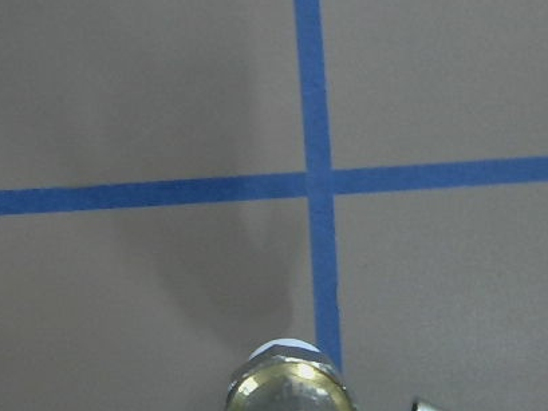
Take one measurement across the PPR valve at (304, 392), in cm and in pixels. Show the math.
True size ≈ 3.9 cm
Endpoints: (228, 392), (349, 392)
Size in pixels = 349 - 228 = 121 px
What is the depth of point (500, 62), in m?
0.24
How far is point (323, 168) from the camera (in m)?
0.24
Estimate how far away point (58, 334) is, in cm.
25.0
